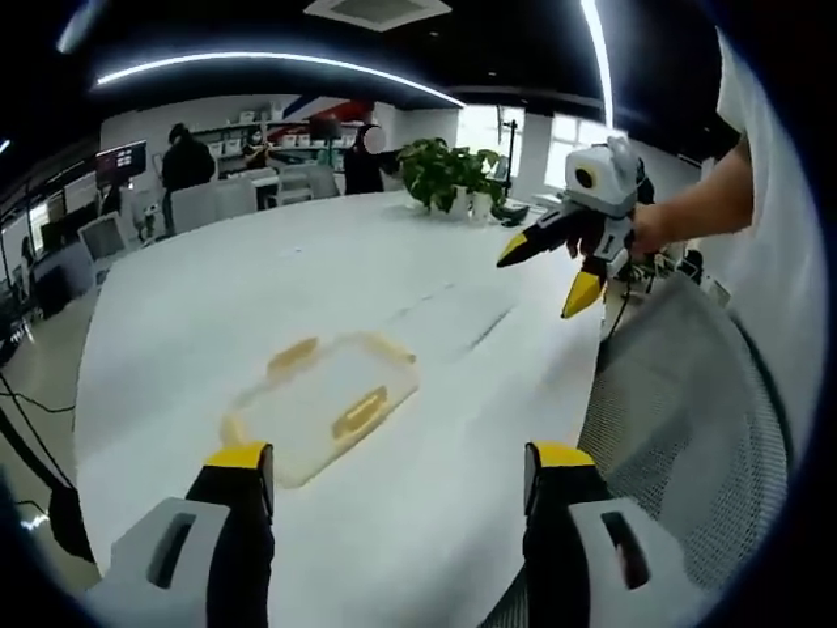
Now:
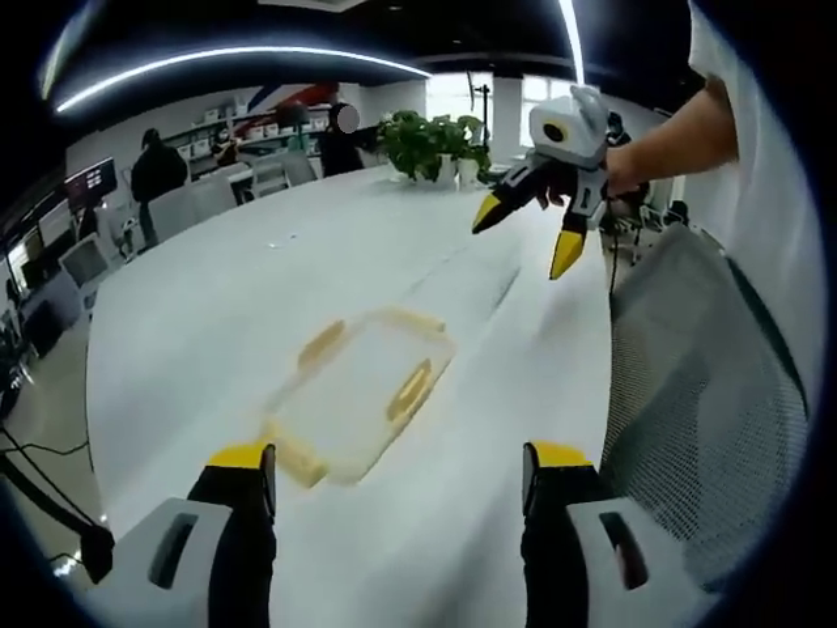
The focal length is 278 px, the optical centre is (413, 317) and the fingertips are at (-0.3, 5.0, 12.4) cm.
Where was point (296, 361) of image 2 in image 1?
[266, 367]
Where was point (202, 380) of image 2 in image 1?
[184, 370]
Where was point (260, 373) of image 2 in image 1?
[235, 373]
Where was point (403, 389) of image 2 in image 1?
[352, 411]
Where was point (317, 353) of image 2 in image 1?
[287, 363]
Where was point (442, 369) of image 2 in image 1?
[403, 398]
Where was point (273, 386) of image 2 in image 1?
[244, 387]
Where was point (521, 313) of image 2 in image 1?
[497, 354]
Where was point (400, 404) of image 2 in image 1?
[347, 425]
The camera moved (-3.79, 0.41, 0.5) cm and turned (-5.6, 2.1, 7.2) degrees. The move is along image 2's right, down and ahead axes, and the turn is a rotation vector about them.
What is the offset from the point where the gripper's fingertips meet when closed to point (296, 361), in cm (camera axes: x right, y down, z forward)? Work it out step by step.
Same point in image 1: (266, 367)
Lens distortion: too large to triangulate
Depth by eye ~ 25.9 cm
Right of the camera ~ -11.8 cm
Down from the camera ~ 4.5 cm
From the fingertips = (right, down, depth) - fingertips = (-11.8, 4.5, 25.9) - (-0.3, 5.0, 12.4) = (-11.5, -0.5, 13.5) cm
Is that point where the fingertips would close? no
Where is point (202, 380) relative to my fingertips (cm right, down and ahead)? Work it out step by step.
Same point in image 1: (184, 370)
Lens distortion: too large to triangulate
Depth by eye ~ 23.0 cm
Right of the camera ~ -22.9 cm
Down from the camera ~ 6.8 cm
From the fingertips = (right, down, depth) - fingertips = (-22.9, 6.8, 23.0) - (-0.3, 5.0, 12.4) = (-22.6, 1.8, 10.6) cm
Is that point where the fingertips would close? no
